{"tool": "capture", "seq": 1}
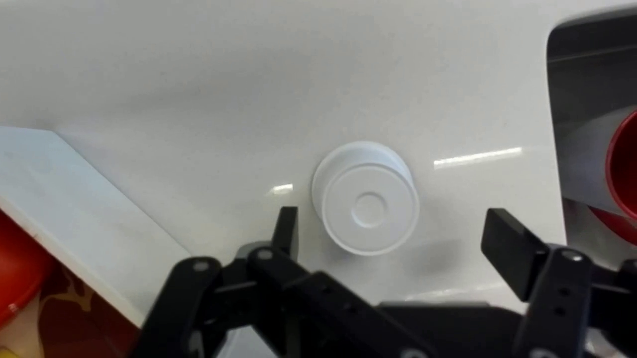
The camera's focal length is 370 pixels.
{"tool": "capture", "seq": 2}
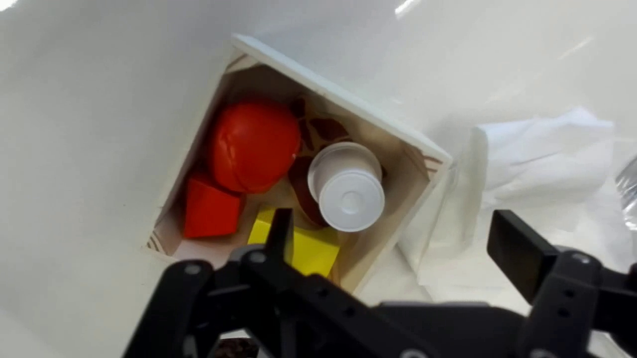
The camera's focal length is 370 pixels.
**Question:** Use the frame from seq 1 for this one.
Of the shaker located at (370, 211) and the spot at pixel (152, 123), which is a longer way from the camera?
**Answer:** the spot at pixel (152, 123)

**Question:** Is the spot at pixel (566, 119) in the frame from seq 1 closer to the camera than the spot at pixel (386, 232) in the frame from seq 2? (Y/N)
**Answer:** N

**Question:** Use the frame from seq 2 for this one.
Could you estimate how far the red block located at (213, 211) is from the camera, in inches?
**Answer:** 9.0 inches

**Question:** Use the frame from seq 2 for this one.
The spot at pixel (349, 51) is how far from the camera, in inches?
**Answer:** 9.4 inches

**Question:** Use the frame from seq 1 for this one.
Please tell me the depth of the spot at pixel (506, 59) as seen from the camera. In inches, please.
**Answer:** 7.3 inches

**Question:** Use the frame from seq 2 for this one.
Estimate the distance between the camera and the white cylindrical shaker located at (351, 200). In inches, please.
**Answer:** 8.0 inches

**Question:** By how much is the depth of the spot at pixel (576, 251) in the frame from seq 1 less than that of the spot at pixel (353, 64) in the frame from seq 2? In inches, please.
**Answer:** 4.9 inches

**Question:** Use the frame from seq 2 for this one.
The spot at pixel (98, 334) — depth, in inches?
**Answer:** 12.4 inches

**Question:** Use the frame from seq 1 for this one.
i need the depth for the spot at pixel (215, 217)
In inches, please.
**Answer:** 7.5 inches

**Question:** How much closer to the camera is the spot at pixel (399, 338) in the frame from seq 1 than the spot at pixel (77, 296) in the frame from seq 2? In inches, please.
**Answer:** 8.9 inches

